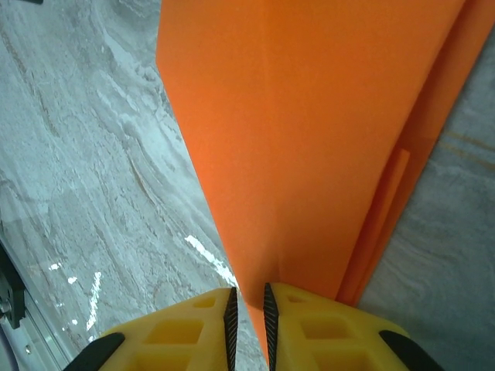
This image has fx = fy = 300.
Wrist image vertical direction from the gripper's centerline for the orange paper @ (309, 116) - Up
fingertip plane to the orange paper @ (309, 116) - 0.6 cm
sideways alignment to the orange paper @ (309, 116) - Right: 1.4 cm
